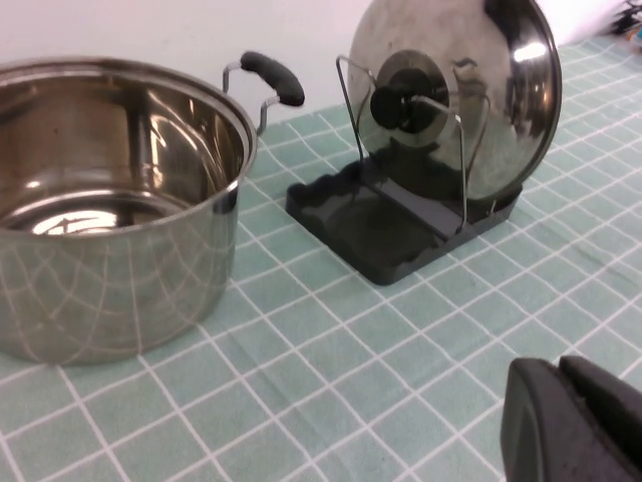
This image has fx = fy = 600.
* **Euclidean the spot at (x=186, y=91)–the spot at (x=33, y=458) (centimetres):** 28
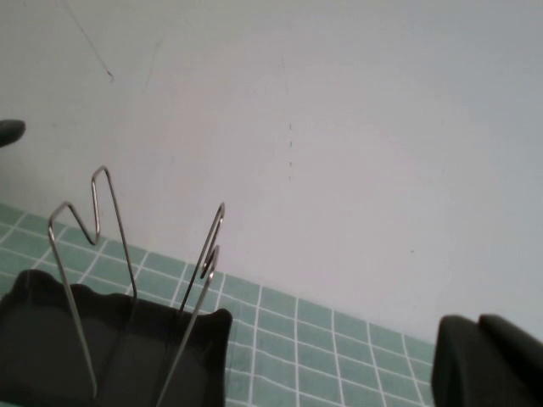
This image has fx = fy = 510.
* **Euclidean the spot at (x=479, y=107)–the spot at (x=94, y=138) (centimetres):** 41
